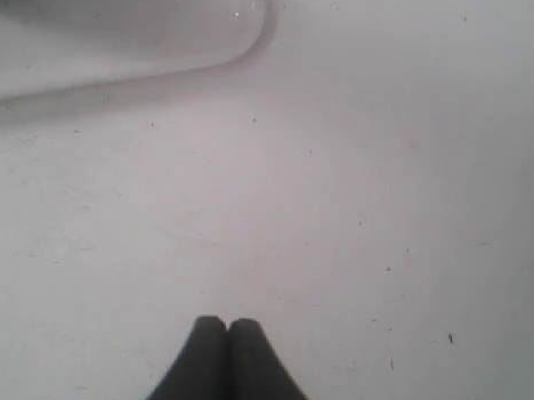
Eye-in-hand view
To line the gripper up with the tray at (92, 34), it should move 71 mm to the left and 57 mm up.
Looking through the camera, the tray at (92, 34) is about 309 mm away.
